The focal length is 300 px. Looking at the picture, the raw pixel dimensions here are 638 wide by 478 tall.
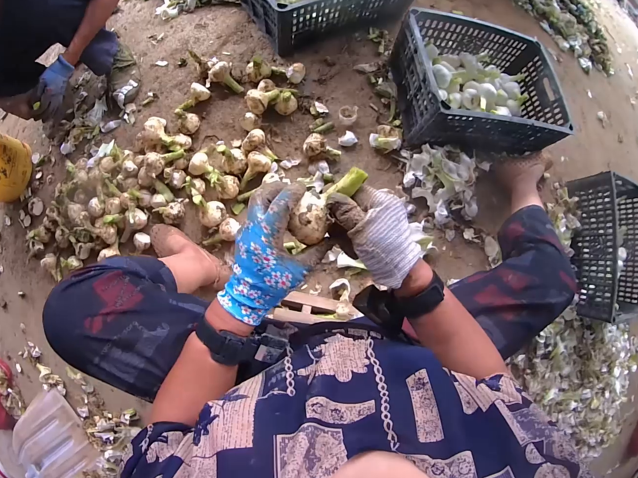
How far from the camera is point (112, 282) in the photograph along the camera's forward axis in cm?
28.9

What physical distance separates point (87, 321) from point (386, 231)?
0.328 m

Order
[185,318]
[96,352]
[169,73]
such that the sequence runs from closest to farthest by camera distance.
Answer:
1. [96,352]
2. [185,318]
3. [169,73]

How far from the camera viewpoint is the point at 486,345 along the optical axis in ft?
0.980

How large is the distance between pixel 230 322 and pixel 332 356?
111mm

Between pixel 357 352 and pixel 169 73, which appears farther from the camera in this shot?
pixel 169 73

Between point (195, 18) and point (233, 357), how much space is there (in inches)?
37.83

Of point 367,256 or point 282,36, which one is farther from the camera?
point 282,36

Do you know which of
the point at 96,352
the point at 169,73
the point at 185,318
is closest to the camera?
the point at 96,352

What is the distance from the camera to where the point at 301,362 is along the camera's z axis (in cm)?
29.9

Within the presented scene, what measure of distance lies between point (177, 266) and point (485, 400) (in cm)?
48.5

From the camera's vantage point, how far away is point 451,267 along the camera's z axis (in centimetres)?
72.7

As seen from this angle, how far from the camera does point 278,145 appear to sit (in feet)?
2.313

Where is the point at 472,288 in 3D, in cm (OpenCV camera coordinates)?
(27.0, 8.3, 47.1)

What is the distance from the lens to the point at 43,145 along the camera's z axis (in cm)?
66.8

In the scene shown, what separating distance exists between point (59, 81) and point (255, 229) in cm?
62.0

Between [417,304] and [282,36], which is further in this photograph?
[282,36]

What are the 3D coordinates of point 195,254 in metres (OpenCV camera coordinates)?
(-0.251, 0.031, 0.576)

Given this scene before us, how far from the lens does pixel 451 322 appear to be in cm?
30.1

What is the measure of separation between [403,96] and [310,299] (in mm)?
563

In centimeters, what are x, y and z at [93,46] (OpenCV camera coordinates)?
(-53.6, -49.7, 47.1)

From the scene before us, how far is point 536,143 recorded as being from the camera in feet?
2.131

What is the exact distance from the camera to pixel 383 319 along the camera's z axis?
339 millimetres
